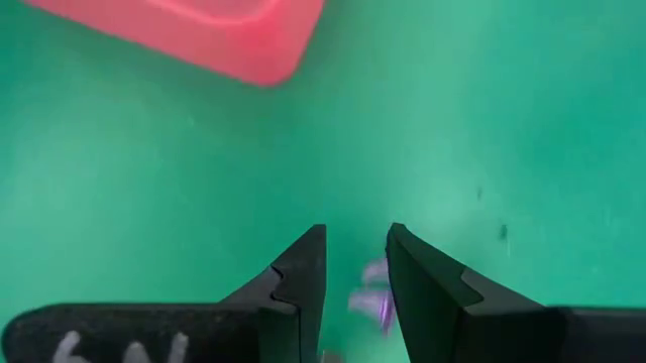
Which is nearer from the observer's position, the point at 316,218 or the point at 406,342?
the point at 406,342

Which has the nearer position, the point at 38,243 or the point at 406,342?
the point at 406,342

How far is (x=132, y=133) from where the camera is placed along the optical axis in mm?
167

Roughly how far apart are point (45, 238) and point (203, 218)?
80mm

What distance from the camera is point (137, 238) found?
15.9 centimetres

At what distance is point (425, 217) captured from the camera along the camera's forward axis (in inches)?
6.04

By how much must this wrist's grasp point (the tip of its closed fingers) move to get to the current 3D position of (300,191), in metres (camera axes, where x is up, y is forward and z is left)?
(0.015, 0.049, 0.021)

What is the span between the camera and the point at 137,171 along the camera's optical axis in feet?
0.538

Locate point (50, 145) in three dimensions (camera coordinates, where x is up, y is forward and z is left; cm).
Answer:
(1.9, 16.9, 14.2)

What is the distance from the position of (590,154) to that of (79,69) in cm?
26.4

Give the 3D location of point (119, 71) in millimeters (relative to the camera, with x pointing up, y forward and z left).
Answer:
(60, 173, 109)

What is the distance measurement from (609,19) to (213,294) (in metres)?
0.238

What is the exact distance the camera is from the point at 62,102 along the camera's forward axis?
6.78 inches

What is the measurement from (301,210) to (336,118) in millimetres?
49

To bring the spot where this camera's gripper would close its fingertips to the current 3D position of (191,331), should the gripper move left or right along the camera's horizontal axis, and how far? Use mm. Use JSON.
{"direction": "left", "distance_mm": 25}

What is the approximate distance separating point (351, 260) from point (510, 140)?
0.095 metres

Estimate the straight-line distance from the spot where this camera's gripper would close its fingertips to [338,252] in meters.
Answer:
0.046

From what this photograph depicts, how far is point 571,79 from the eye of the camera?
160mm

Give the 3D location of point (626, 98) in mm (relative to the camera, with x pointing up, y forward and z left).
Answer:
(41, 157, -147)

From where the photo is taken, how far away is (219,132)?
165 mm

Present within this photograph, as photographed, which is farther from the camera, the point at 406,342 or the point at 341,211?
the point at 341,211

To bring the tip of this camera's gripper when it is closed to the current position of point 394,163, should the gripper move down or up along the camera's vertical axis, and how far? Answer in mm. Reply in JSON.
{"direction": "up", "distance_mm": 28}

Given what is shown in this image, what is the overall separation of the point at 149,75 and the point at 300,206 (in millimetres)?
107

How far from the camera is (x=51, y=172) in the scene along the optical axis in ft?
0.545

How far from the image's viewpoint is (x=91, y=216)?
16.2 cm
